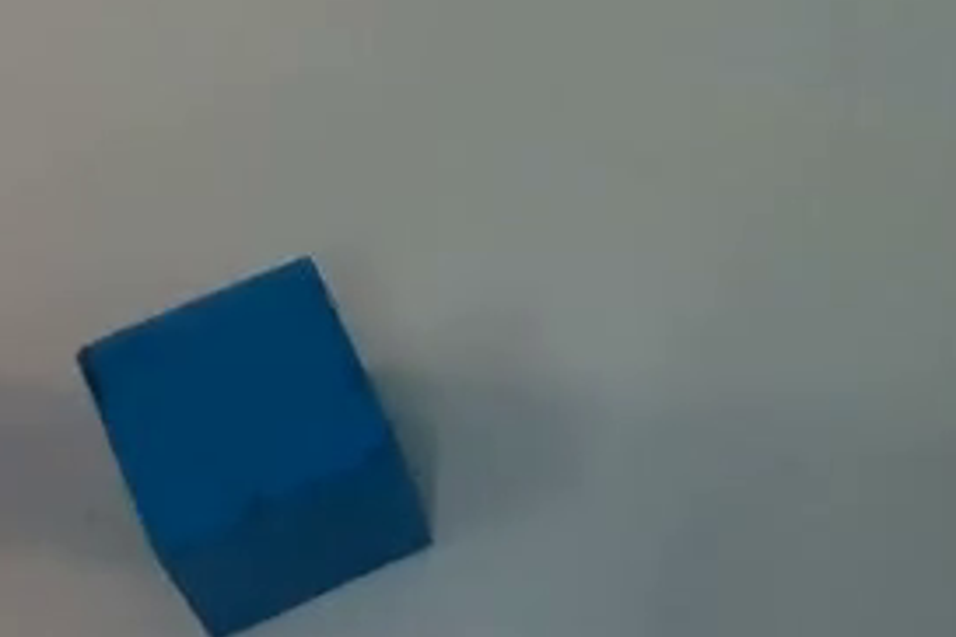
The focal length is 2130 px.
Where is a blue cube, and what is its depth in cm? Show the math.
Pixel: (257, 449)
Endpoints: (195, 303), (315, 594)
Size in the image = √((315 - 195)² + (594 - 303)²) = 315 px
True size ≈ 6.6 cm
Depth = focal length × true size / size in the image = 2130 × 6.6 / 315 = 44.6 cm
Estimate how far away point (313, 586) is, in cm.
45.1
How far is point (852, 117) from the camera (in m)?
0.52
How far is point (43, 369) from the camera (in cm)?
48.6
